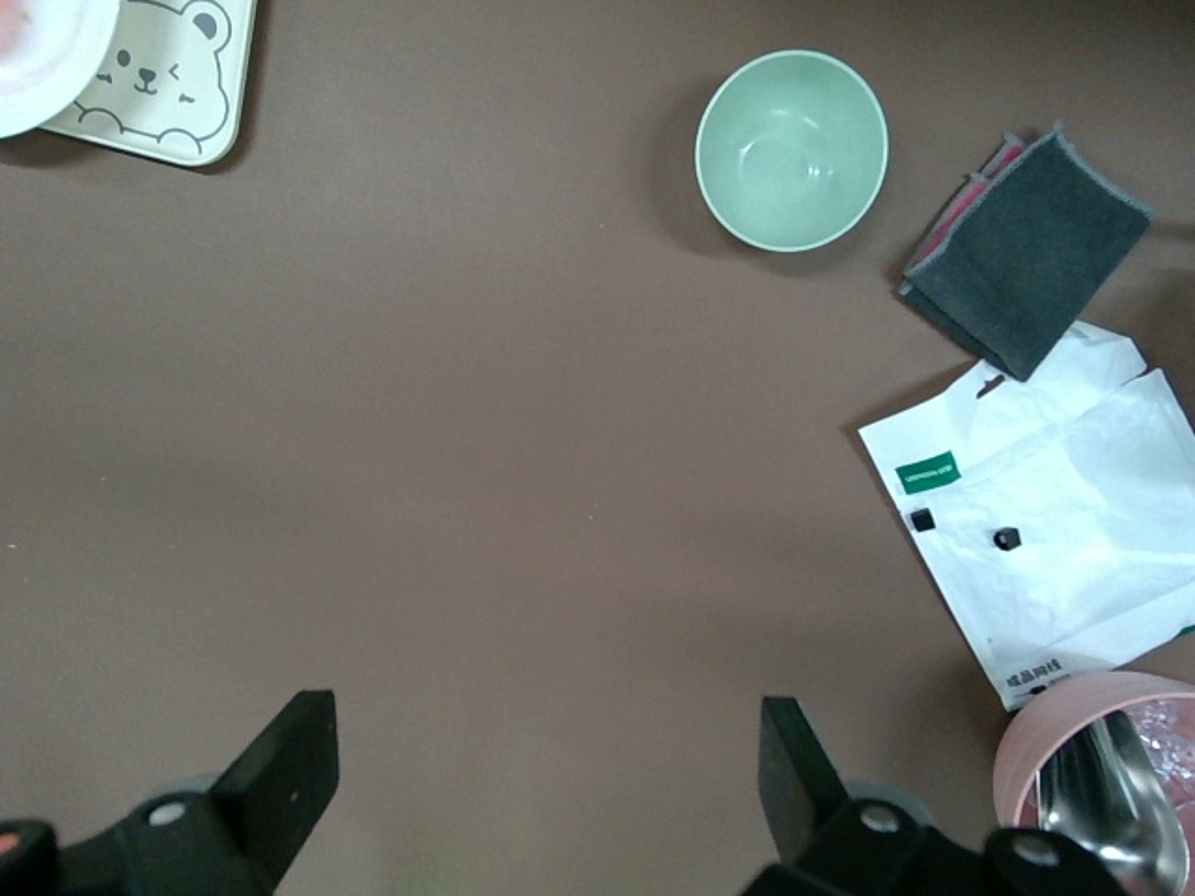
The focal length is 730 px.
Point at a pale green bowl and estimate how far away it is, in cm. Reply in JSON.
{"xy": [794, 131], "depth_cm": 48.5}
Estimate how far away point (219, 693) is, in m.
0.585
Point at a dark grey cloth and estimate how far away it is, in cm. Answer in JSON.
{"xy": [1022, 262], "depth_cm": 49.7}
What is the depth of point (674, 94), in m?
0.494
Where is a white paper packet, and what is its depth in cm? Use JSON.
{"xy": [1072, 458], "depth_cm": 53.0}
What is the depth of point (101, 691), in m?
0.586
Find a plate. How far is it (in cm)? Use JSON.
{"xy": [56, 42], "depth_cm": 49.4}
